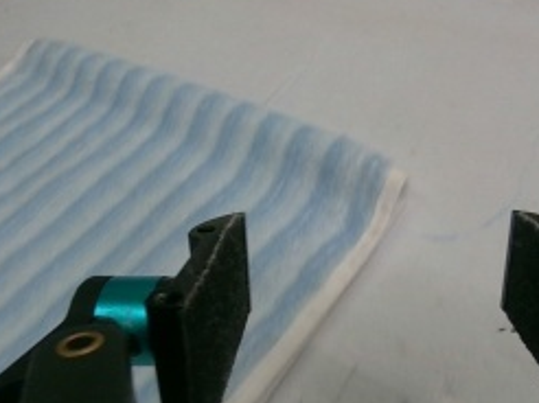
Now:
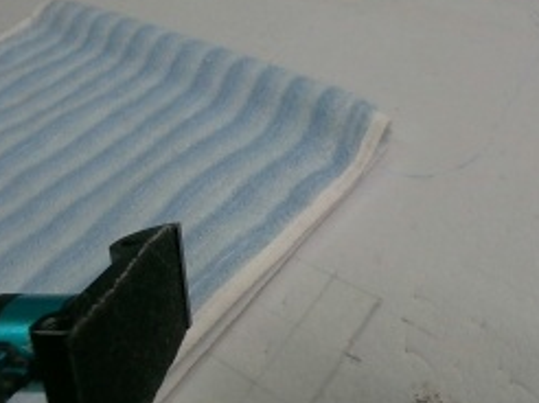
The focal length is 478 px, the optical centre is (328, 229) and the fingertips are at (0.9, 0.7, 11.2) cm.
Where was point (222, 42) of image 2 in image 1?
[216, 83]
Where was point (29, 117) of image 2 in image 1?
[16, 184]
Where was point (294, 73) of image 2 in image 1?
[297, 122]
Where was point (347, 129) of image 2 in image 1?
[359, 189]
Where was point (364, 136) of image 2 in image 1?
[379, 199]
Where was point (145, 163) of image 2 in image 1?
[141, 238]
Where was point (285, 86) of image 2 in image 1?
[289, 138]
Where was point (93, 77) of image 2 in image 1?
[81, 132]
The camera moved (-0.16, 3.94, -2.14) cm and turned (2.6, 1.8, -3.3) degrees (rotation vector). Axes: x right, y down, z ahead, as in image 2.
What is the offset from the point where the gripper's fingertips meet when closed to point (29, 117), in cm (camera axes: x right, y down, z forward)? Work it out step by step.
Match in image 1: (16, 184)
Lens distortion: small
Without the rotation = (16, 184) rotated by (-2.6, -1.8, 3.3) degrees = (-2, 186)
Parallax in y = 186 - 117 = 69 px
Pixels from centre = 186 - 229 = -43 px
Depth = (focal length * move down - pixels from centre * move ahead) / parallax = (478 * 3.94 - (-43) * (-2.14)) / 69 = (1883.32 - 92.02) / 69 = 1791.3 / 69 = 26.0 cm
Right of the camera = (x - centre x) * depth / focal length = (29 - 328) * 26.0 / 478 = -16.3 cm
Down from the camera = (y - centre y) * depth / focal length = (117 - 229) * 26.0 / 478 = -6.1 cm
From the fingertips = (right, down, depth) - fingertips = (-16.3, -6.1, 26.0) - (0.9, 0.7, 11.2) = (-17.2, -6.8, 14.8) cm
Would the fingertips close on that exact spot? no
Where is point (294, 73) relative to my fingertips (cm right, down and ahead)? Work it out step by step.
Match in image 1: (297, 122)
Lens distortion: small
Without the rotation = (297, 122) rotated by (-2.6, -1.8, 3.3) degrees = (288, 142)
Parallax in y = 142 - 73 = 69 px
Pixels from centre = 142 - 229 = -87 px
Depth = (focal length * move down - pixels from centre * move ahead) / parallax = (478 * 3.94 - (-87) * (-2.14)) / 69 = (1883.32 - 186.18) / 69 = 1697.14 / 69 = 24.6 cm
Right of the camera = (x - centre x) * depth / focal length = (294 - 328) * 24.6 / 478 = -1.7 cm
Down from the camera = (y - centre y) * depth / focal length = (73 - 229) * 24.6 / 478 = -8.0 cm
From the fingertips = (right, down, depth) - fingertips = (-1.7, -8.0, 24.6) - (0.9, 0.7, 11.2) = (-2.6, -8.7, 13.4) cm
Would the fingertips close on that exact spot? no
